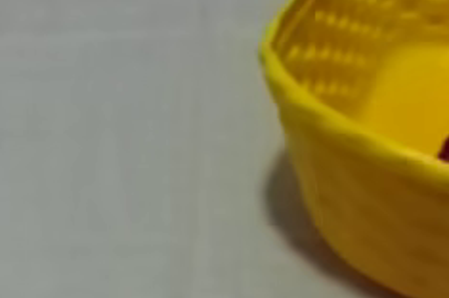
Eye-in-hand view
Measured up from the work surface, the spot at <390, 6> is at 0.043 meters.
